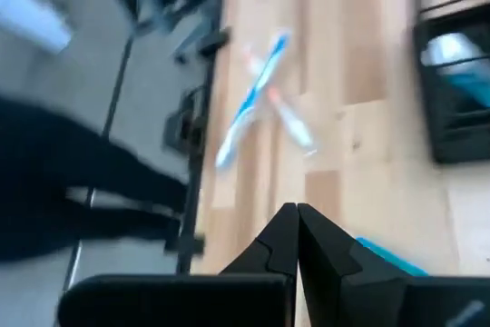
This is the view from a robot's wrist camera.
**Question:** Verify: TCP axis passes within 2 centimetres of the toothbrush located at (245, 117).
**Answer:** No.

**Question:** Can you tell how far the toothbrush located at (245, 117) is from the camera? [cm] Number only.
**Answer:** 36.9

